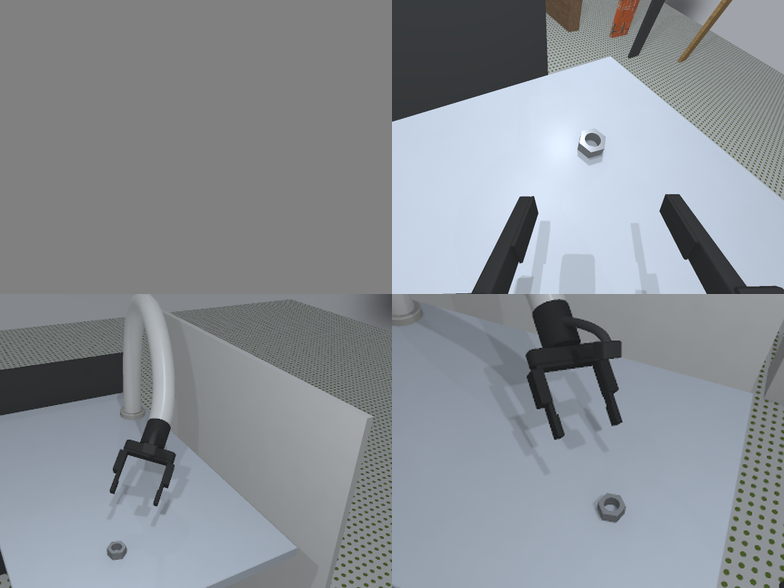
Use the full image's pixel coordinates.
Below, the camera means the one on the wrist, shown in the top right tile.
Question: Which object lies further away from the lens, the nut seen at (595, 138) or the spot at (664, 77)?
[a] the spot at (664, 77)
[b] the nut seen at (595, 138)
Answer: a

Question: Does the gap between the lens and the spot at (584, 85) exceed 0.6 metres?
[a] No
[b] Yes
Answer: a

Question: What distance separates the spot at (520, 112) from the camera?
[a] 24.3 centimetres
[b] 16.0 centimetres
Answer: a

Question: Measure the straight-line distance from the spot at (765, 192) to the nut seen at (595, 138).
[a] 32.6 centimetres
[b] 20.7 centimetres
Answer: a

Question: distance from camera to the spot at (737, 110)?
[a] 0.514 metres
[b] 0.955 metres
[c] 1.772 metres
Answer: c

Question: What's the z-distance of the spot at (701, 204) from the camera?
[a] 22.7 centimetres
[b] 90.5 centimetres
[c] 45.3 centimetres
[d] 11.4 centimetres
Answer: a

